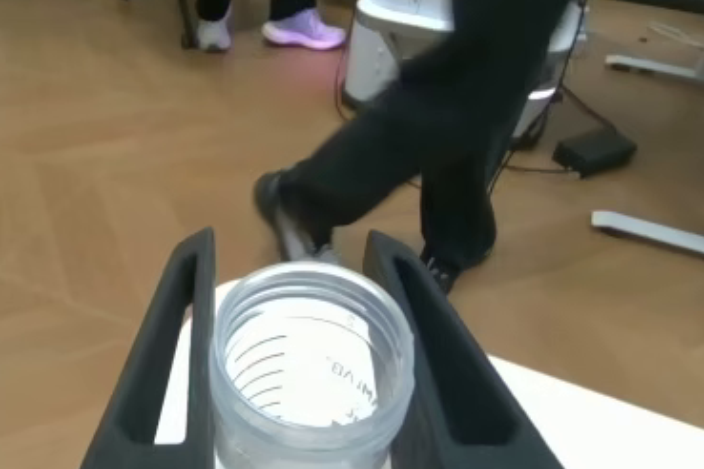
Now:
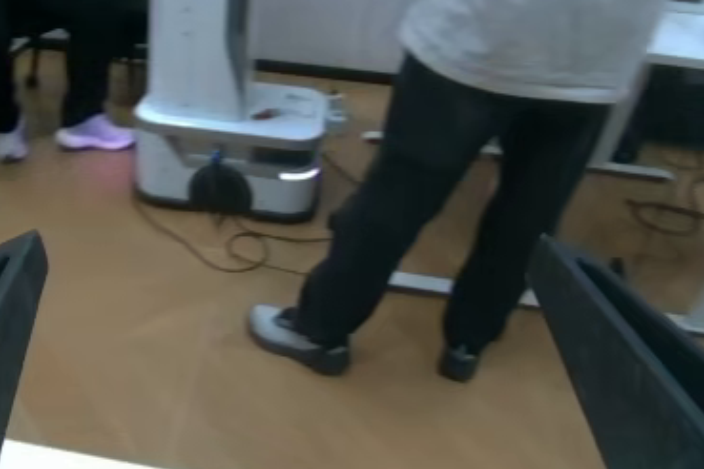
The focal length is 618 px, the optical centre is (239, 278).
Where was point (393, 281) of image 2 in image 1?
[627, 227]
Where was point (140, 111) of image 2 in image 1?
[363, 4]
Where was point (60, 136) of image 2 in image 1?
[266, 29]
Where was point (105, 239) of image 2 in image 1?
[305, 141]
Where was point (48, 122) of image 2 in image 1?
[254, 15]
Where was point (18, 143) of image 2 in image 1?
[223, 34]
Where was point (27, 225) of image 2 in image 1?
[227, 118]
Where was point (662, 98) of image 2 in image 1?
out of view
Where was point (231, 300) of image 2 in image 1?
hidden
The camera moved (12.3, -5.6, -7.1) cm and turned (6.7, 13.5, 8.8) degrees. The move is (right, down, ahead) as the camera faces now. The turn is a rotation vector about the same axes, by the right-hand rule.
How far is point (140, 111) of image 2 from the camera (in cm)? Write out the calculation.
Match in image 1: (363, 4)
Lens distortion: small
Without the rotation = (363, 4) rotated by (-6.7, -13.5, -8.8) degrees = (179, 85)
Disparity in x = 179 − 140 = 39 px
Pixels from centre = 179 − 239 = -60 px
Depth = (focal length × move right − pixels from centre × move ahead) / disparity = (618 × 12.3 − (-60) × (-7.1)) / 39 = (7601.4 − 426) / 39 = 7175.4 / 39 = 184.0 cm
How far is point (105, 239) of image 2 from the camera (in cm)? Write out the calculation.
Match in image 1: (305, 141)
Lens distortion: small
Without the rotation = (305, 141) rotated by (-6.7, -13.5, -8.8) degrees = (143, 217)
Disparity in x = 143 − 105 = 38 px
Pixels from centre = 143 − 239 = -96 px
Depth = (focal length × move right − pixels from centre × move ahead) / disparity = (618 × 12.3 − (-96) × (-7.1)) / 38 = (7601.4 − 681.6) / 38 = 6919.8 / 38 = 182.1 cm
